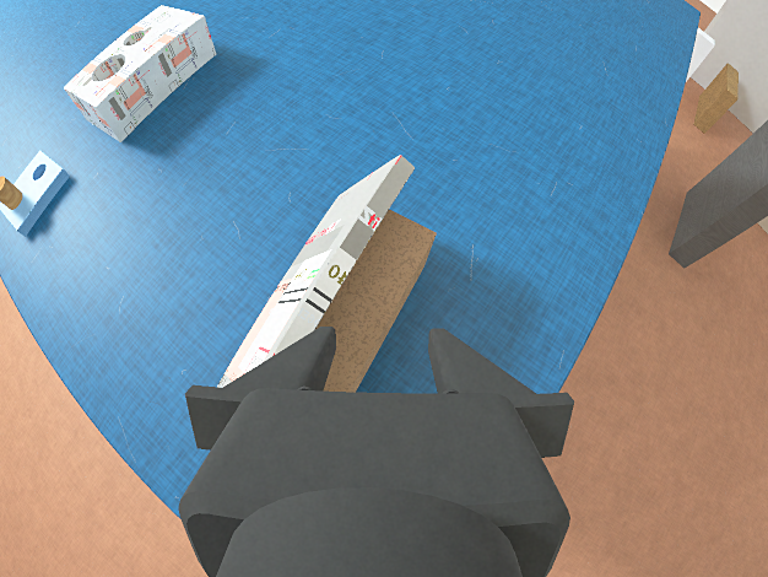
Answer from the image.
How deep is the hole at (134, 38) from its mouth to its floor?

Approximately 8 mm.

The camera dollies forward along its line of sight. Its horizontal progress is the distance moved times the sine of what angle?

Approximately 19 degrees.

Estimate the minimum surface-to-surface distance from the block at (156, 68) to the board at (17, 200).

Approximately 48 mm.

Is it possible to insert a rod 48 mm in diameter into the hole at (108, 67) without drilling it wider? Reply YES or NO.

NO.

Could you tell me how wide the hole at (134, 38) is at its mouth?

Approximately 22 mm.

